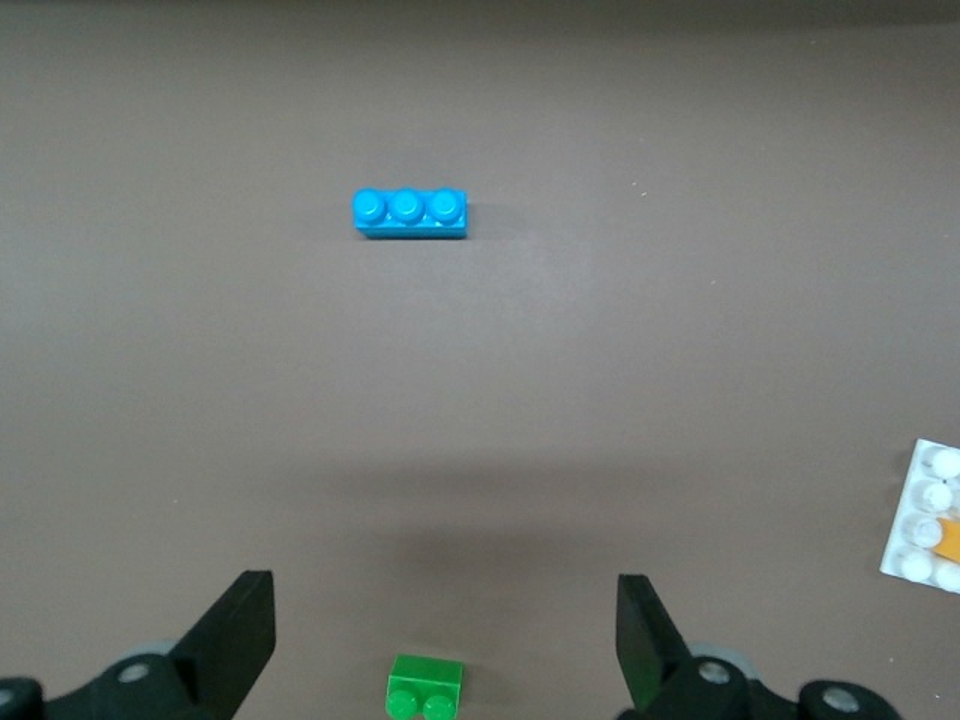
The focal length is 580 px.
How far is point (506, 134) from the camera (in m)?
0.523
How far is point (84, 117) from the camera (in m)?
0.528
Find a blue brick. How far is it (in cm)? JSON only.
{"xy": [405, 213], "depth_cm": 48.2}
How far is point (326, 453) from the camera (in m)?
0.535
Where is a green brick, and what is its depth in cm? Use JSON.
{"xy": [425, 683], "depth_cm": 50.2}
